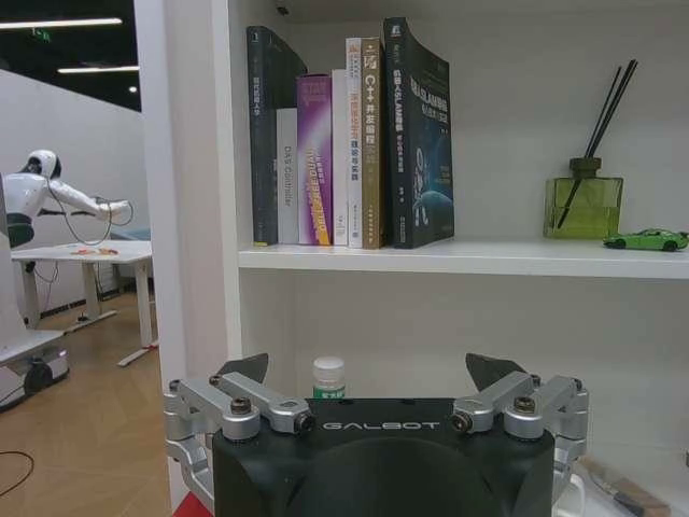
> Out of the tiny green toy car at (646, 239) and the reed diffuser at (582, 205), which is closer in?
The tiny green toy car is closest.
> Does the spot at (146, 339) or the spot at (61, 121) sit farther from the camera?
The spot at (61, 121) sits farther back.
> How far back from the lens is the spot at (670, 169)? No need to be exact.
It's roughly 61 centimetres from the lens.
